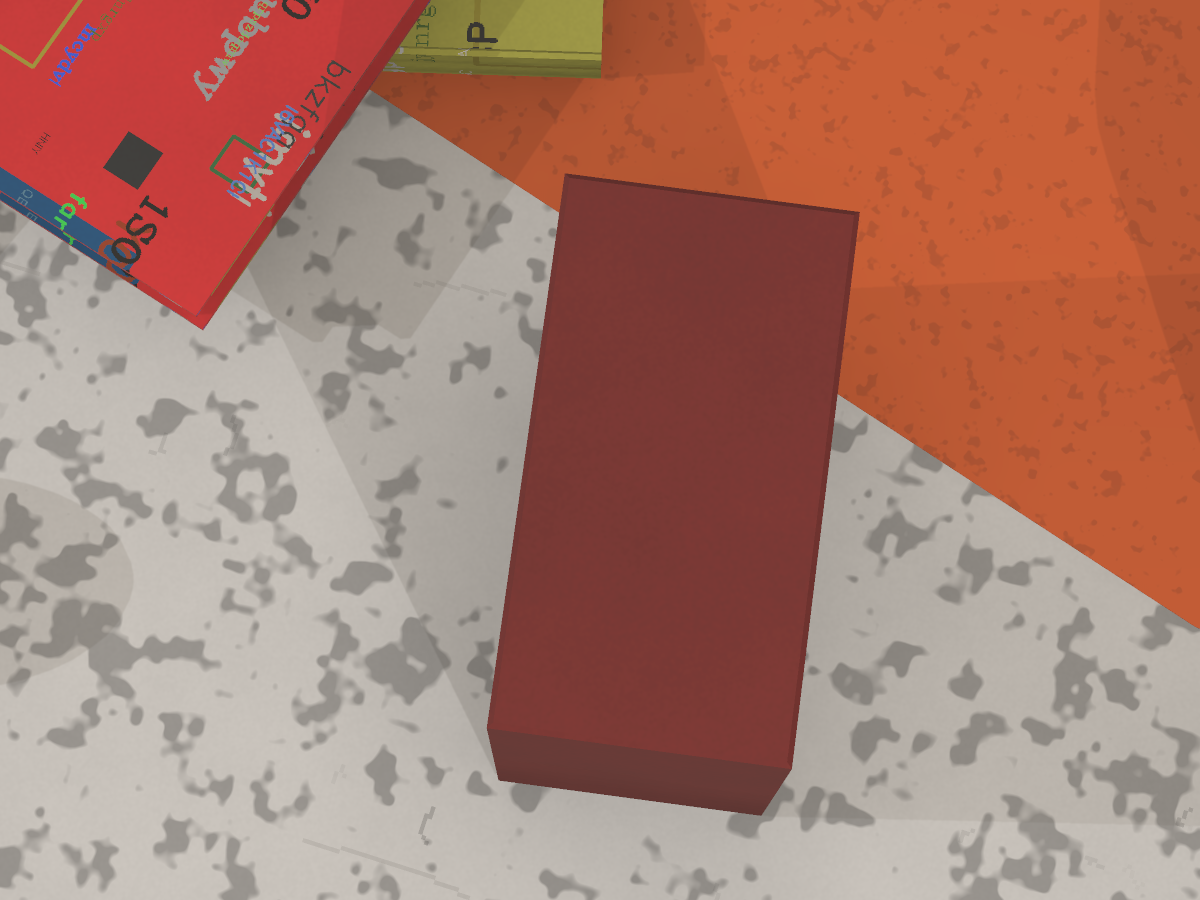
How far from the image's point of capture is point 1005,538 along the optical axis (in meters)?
0.520

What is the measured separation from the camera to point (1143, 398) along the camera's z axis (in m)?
0.524

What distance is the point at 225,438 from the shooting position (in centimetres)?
52.2

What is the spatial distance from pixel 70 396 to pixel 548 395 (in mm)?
108

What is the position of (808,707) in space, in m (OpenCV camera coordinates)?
(0.033, 0.041, 0.514)

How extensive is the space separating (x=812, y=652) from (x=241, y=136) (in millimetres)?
121

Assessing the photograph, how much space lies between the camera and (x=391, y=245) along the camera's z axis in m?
0.528

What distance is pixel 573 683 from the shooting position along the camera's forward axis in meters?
0.440

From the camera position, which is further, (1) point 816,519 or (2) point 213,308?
(2) point 213,308

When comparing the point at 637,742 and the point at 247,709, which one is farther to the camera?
the point at 247,709

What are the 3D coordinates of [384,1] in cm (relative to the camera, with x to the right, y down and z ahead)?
(-3.4, -7.1, 51.5)

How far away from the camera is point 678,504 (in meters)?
0.445

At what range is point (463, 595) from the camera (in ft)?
1.697

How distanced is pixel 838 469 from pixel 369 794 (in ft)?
0.297

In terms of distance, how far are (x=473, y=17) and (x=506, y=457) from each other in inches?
2.80

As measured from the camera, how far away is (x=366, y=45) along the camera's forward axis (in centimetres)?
51.3
